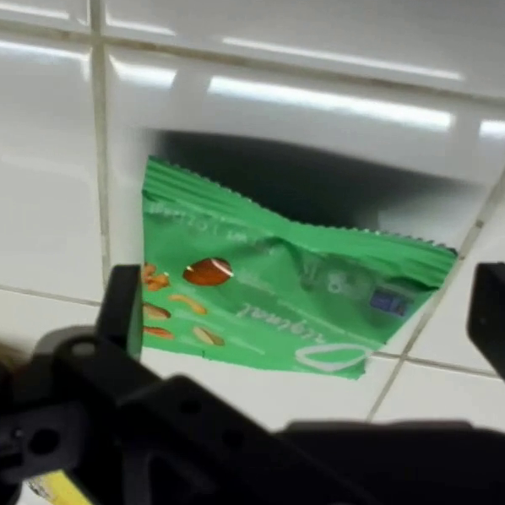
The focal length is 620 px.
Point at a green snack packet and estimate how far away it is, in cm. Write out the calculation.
Pixel: (279, 295)
Edge pixels: (144, 250), (399, 328)
Size in the image = √((399 − 144)² + (328 − 250)²) = 267 px
Real size ≈ 7.5 cm
Distance = focal length × real size ÷ size in the image = 620 × 7.5 ÷ 267 = 17.4 cm
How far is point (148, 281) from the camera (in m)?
0.184
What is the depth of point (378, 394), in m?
0.244
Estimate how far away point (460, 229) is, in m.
0.178
